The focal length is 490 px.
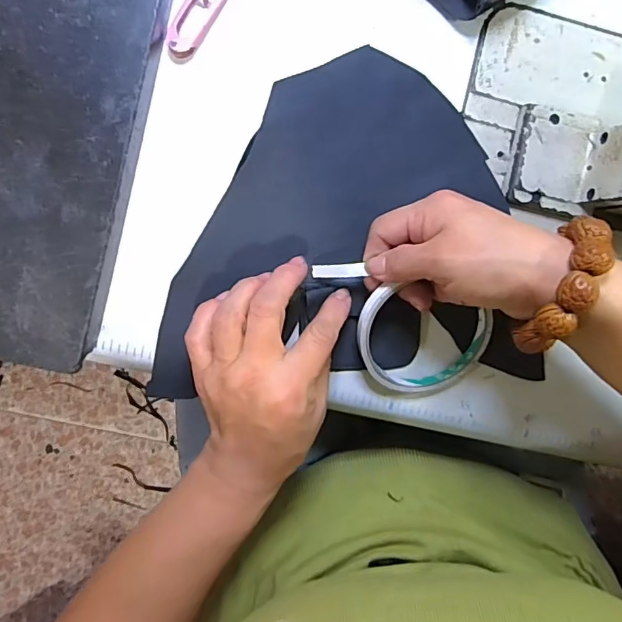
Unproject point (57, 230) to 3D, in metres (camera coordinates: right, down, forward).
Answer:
(-0.143, -0.047, 0.273)

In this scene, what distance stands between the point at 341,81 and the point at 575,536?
1.208 feet

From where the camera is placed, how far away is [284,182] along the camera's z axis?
0.300 meters

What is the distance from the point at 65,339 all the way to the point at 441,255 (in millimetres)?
213

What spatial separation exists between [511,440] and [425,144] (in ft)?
0.697

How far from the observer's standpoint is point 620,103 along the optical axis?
0.313 m

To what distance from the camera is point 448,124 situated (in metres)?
0.307

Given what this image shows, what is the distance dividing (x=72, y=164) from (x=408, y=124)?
0.204 metres

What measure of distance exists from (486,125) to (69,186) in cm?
26.1

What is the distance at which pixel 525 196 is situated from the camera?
310 mm

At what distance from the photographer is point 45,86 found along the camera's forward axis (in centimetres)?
26.0

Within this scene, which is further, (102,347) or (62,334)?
(102,347)

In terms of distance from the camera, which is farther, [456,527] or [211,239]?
[456,527]

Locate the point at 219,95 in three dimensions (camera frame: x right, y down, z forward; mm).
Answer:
(-58, -139, 298)

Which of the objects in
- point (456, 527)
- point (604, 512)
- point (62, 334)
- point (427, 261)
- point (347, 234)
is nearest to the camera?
point (427, 261)

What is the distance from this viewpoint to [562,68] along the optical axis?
0.309m

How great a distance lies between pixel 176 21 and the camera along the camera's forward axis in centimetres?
27.9

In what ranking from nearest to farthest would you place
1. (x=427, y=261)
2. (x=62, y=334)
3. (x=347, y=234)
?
(x=427, y=261) < (x=62, y=334) < (x=347, y=234)

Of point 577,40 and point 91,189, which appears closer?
point 91,189

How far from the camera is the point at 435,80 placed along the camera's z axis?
12.01 inches

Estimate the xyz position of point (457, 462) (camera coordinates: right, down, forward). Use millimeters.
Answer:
(113, 114, 388)

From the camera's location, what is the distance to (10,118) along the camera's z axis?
0.262m

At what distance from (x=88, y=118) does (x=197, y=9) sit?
9.5 centimetres
